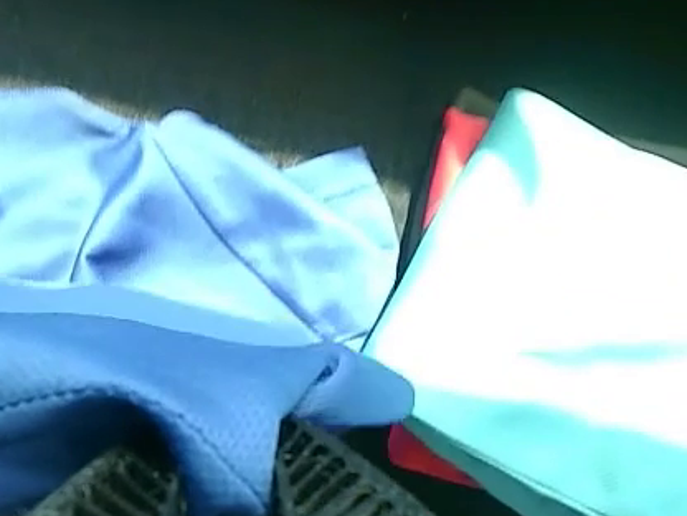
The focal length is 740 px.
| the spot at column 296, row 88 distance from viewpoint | 33.4 cm |
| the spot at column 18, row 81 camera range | 30.3 cm |
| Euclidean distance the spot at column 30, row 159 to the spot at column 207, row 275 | 8.2 cm |
